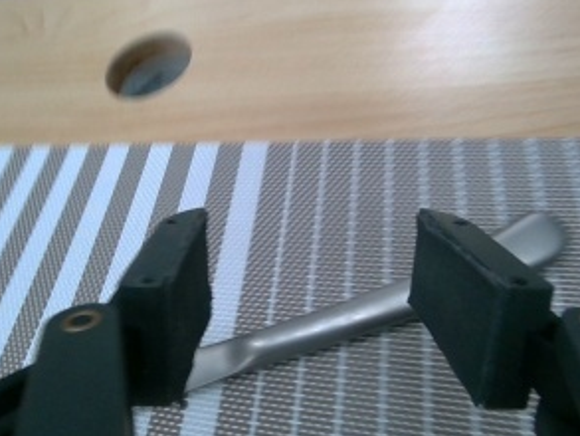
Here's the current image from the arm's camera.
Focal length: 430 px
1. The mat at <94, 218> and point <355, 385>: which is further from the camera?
the mat at <94, 218>
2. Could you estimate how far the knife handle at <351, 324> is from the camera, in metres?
~0.139 m
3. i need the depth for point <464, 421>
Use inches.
~4.8 in
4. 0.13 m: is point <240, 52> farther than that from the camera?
yep
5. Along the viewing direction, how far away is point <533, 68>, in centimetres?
~18.0 cm
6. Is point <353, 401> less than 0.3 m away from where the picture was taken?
yep
